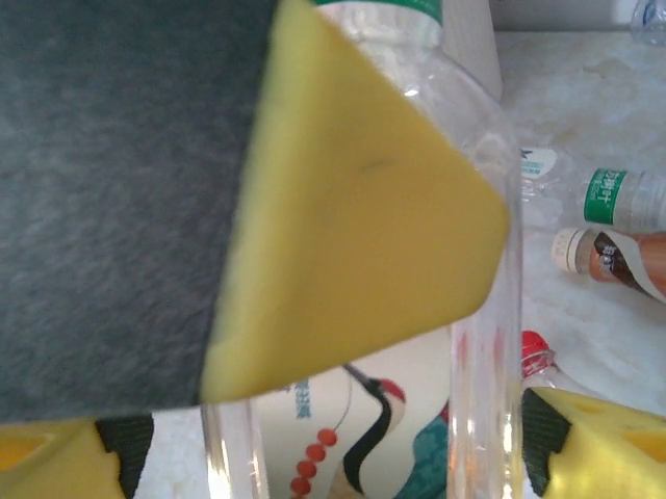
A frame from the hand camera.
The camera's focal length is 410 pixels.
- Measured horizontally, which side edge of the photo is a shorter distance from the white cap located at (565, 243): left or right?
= right
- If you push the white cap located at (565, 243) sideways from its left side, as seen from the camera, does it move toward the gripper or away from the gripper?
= away from the gripper
